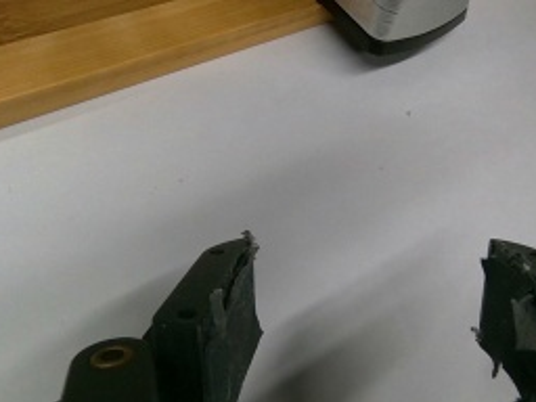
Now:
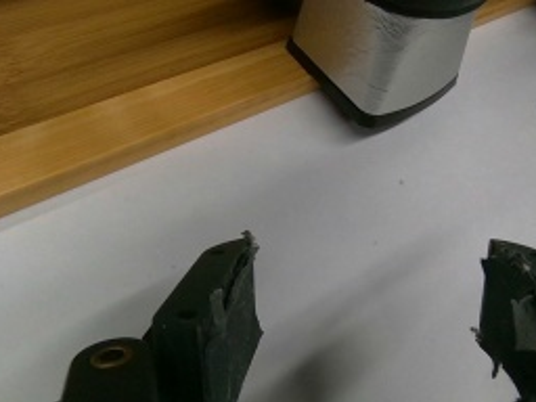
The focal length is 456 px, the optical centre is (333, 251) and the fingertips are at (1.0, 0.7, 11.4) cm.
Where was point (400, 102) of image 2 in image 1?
[410, 29]
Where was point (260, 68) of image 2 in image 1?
out of view
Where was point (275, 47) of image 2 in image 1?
out of view
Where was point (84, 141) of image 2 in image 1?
[94, 52]
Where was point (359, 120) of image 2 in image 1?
[368, 48]
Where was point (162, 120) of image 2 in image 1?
[171, 37]
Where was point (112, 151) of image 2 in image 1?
[122, 64]
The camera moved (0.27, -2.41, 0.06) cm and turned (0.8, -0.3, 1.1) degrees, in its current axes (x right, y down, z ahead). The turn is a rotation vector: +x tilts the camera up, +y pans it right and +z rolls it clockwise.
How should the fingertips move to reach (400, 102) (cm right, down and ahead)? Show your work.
In image 1: (410, 29)
Lens distortion: small
Corrected for the turn = (410, 29) rotated by (-0.8, 0.3, -1.1) degrees = (408, 35)
Parallax in y = 35 − 102 = -67 px
Pixels from centre = 35 − 251 = -216 px
Depth = (focal length × move down − pixels from centre × move ahead) ÷ parallax = (456 × (-2.41) − (-216) × 0.06) ÷ (-67) = (-1098.96 − (-12.96)) ÷ (-67) = -1086 ÷ (-67) = 16.2 cm
Right of the camera = (x − centre x) × depth ÷ focal length = (400 − 333) × 16.2 ÷ 456 = 2.4 cm
Down from the camera = (y − centre y) × depth ÷ focal length = (102 − 251) × 16.2 ÷ 456 = -5.3 cm
Offset = (right, down, depth) − fingertips = (2.4, -5.3, 16.2) − (1.0, 0.7, 11.4) = (1.4, -6.0, 4.8) cm
If I closed now, would that point be between the fingertips? no
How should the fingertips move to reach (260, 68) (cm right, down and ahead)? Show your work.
In image 1: out of view, so can't triangulate
Depth by eye ≈ 16.7 cm
Right of the camera = (x − centre x) × depth ÷ focal length = (260 − 333) × 16.7 ÷ 456 = -2.7 cm
Down from the camera = (y − centre y) × depth ÷ focal length = (68 − 251) × 16.7 ÷ 456 = -6.7 cm
Offset = (right, down, depth) − fingertips = (-2.7, -6.7, 16.7) − (1.0, 0.7, 11.4) = (-3.7, -7.4, 5.3) cm
If I closed now, would that point be between the fingertips? no
